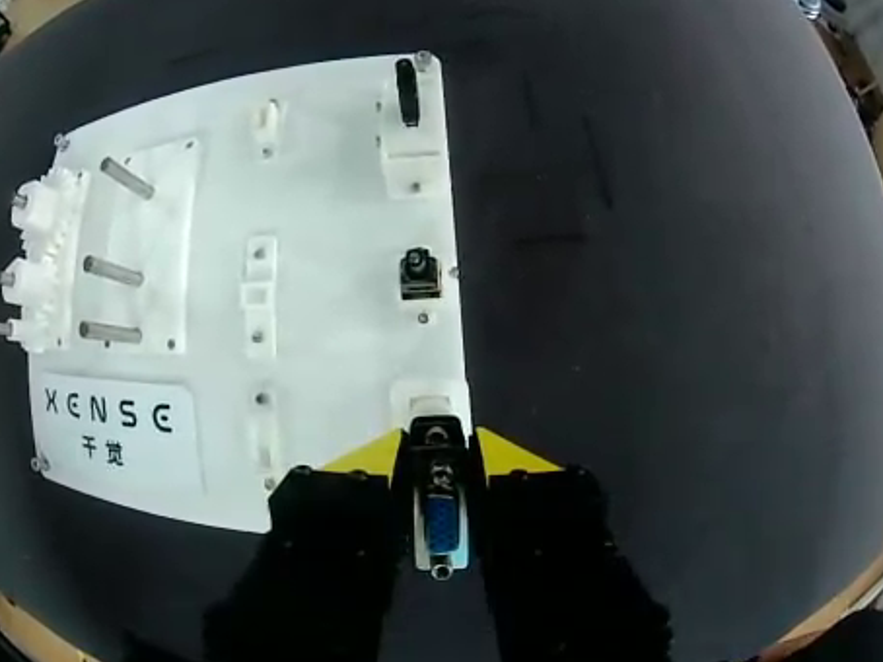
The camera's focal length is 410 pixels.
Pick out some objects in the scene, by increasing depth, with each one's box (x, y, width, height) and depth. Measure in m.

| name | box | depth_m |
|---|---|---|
| metal rod | [80, 321, 62, 24] | 0.137 |
| metal rod | [99, 158, 57, 43] | 0.141 |
| metal rod | [82, 255, 62, 31] | 0.156 |
| white plastic board | [29, 56, 442, 476] | 0.179 |

